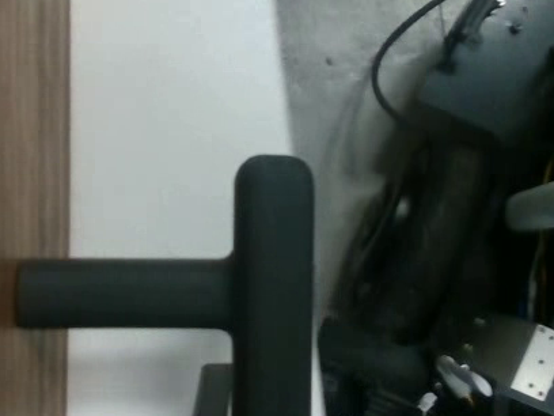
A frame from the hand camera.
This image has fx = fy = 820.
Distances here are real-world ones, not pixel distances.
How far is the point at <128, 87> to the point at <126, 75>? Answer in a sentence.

From the point at <128, 87> to the point at <126, 75> it is 0.3cm.

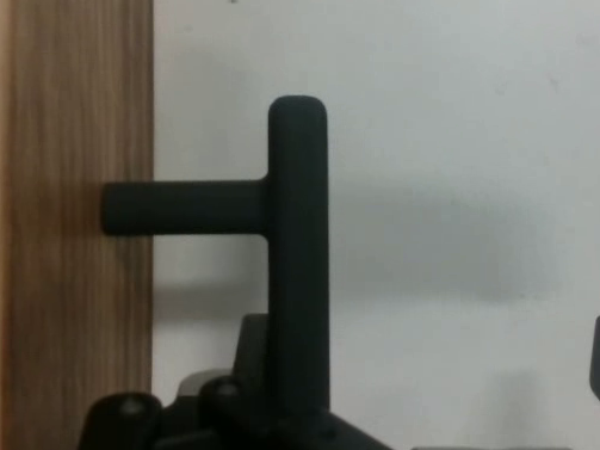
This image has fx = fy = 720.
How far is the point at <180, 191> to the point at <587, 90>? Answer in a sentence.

From the point at <180, 191> to the point at <587, 90> it is 16.1cm.

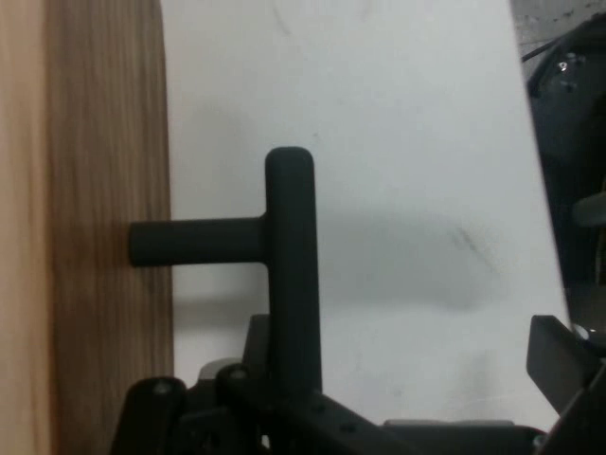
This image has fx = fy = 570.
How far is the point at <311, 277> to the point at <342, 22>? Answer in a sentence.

From the point at <311, 277> to the point at <342, 22> it is 15.4cm.

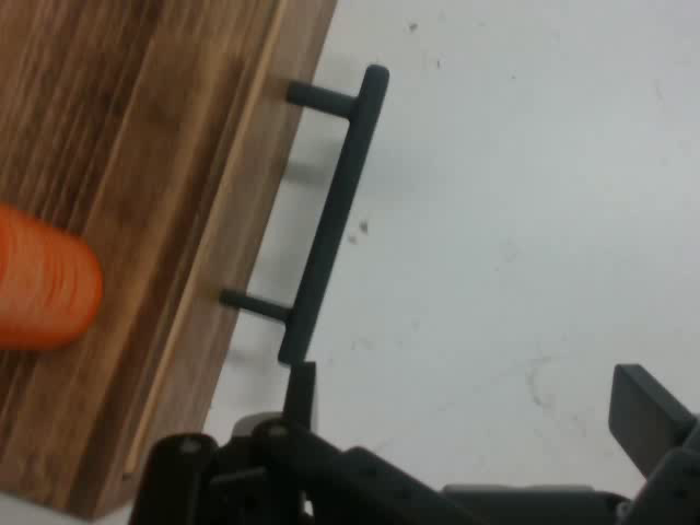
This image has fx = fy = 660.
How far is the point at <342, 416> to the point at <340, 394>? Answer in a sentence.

From the point at <342, 416> to the point at <340, 394> it is 1.4cm.

